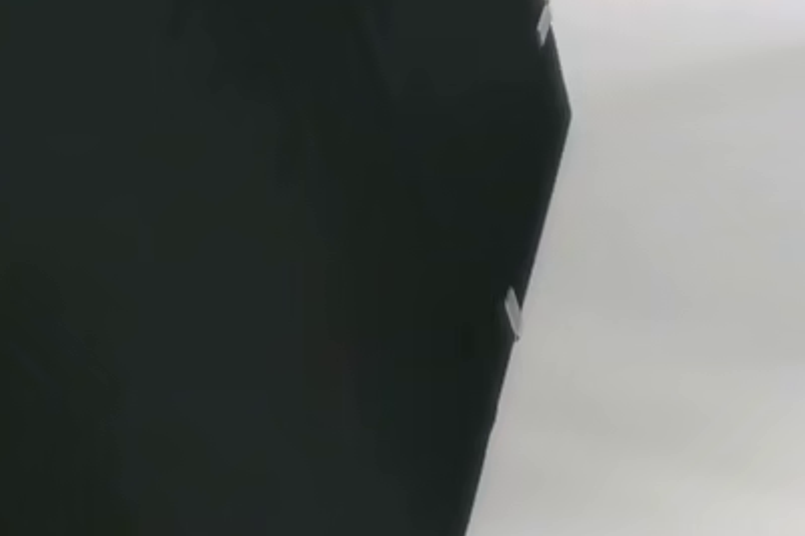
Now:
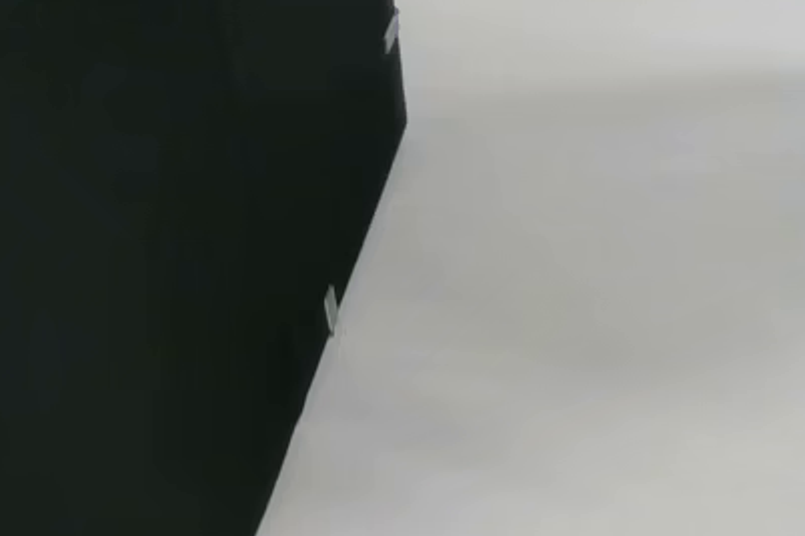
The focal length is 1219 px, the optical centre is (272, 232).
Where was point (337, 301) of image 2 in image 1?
[519, 303]
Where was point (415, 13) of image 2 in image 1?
[566, 4]
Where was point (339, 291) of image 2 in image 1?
[519, 293]
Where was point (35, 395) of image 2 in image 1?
[217, 414]
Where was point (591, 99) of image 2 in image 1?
[766, 65]
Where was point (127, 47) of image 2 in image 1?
[270, 62]
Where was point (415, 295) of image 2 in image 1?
[599, 289]
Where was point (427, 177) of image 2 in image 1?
[598, 167]
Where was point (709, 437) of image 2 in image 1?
out of view
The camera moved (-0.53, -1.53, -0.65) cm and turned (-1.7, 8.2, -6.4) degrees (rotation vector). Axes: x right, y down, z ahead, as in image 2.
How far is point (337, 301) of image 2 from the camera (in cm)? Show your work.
Same point in image 1: (519, 303)
Lens distortion: small
Without the rotation = (519, 303) rotated by (1.7, -8.2, 6.4) degrees = (334, 283)
Parallax in y = 283 − 301 = -18 px
Pixels from centre = 283 − 232 = 51 px
Depth = (focal length × move down − pixels from centre × move ahead) ÷ parallax = (1219 × (-1.53) − 51 × (-0.65)) ÷ (-18) = (-1865.07 − (-33.15)) ÷ (-18) = -1831.92 ÷ (-18) = 101.8 cm
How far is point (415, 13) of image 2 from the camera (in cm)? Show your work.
Same point in image 1: (566, 4)
Lens distortion: small
Without the rotation = (566, 4) rotated by (1.7, -8.2, 6.4) degrees = (413, -3)
Parallax in y = -3 − 13 = -16 px
Pixels from centre = -3 − 232 = -235 px
Depth = (focal length × move down − pixels from centre × move ahead) ÷ parallax = (1219 × (-1.53) − (-235) × (-0.65)) ÷ (-16) = (-1865.07 − 152.75) ÷ (-16) = -2017.82 ÷ (-16) = 126.1 cm
